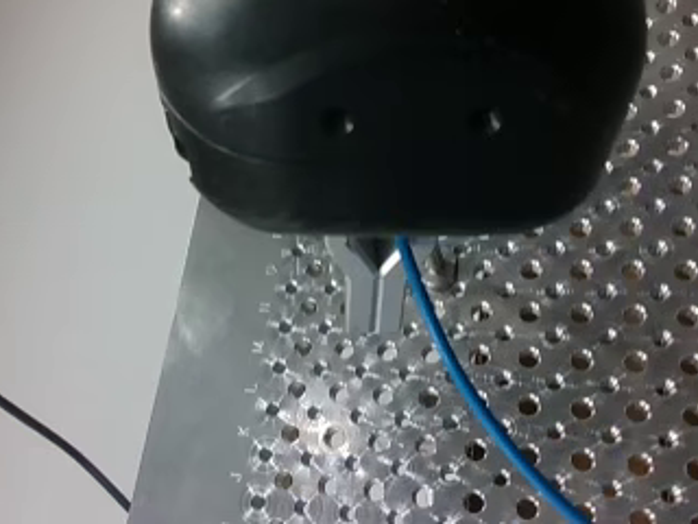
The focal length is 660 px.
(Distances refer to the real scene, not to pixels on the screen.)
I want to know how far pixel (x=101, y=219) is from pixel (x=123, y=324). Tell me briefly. Around 20.3 cm.
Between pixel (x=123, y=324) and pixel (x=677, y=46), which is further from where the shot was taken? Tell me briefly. Pixel (x=123, y=324), I'd say.
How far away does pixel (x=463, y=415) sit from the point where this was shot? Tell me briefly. 27.6 cm or so.
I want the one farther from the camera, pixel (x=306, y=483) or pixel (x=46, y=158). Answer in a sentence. It's pixel (x=46, y=158).
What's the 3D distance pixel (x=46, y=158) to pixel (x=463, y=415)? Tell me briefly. Approximately 110.7 cm.
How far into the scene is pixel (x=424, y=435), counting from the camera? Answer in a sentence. The camera is 27.7 cm from pixel (x=424, y=435).
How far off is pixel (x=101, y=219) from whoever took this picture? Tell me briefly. Approximately 107.4 cm.
